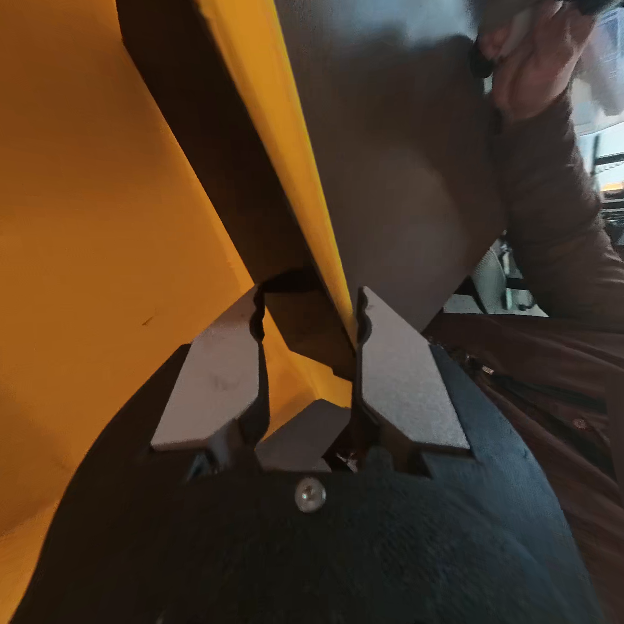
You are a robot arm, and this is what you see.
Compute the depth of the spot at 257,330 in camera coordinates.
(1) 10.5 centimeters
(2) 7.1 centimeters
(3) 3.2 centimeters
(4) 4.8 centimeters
1
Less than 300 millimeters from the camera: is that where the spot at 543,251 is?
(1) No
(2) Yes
1
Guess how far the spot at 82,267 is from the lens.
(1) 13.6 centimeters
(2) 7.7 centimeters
1
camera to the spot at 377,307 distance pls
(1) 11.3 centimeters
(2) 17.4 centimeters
1
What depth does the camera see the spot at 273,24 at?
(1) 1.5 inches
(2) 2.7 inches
2
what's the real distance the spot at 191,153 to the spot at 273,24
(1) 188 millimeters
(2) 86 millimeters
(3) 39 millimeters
2
